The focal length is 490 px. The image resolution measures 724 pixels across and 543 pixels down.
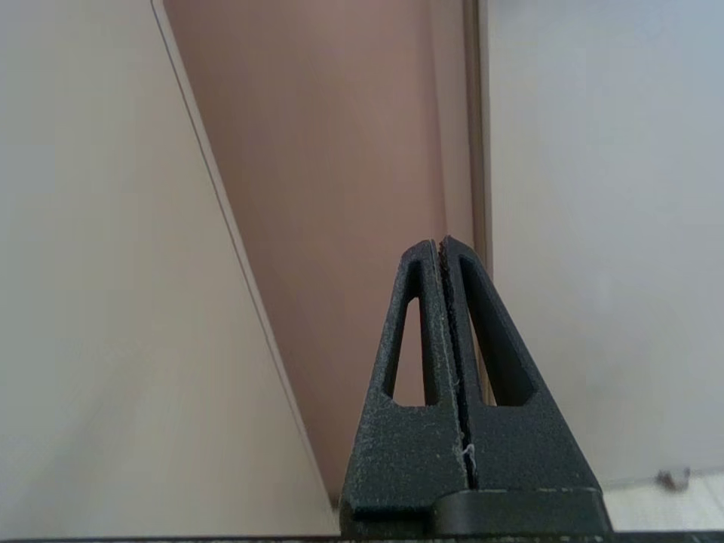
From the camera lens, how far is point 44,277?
252 mm

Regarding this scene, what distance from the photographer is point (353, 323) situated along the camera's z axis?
72.2cm

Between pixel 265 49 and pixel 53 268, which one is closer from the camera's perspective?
pixel 53 268

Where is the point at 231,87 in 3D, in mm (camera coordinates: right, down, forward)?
(-146, -207, 567)

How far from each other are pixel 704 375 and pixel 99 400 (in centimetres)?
78.8

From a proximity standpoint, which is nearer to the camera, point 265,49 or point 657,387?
point 265,49

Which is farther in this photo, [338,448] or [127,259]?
[338,448]

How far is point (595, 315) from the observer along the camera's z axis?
0.64 meters

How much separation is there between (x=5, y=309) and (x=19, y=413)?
4.7cm

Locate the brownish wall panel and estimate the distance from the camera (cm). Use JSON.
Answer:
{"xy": [332, 151], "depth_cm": 59.4}

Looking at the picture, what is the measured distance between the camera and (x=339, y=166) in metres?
0.60

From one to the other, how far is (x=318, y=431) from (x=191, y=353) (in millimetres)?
502

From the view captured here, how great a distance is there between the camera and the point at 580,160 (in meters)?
0.53

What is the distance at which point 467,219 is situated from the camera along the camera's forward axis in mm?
596

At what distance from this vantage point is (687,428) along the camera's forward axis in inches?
30.00

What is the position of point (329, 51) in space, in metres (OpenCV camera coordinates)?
(-0.034, -0.238, 0.538)

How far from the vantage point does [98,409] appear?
276mm

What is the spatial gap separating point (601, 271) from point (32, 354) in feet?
1.93
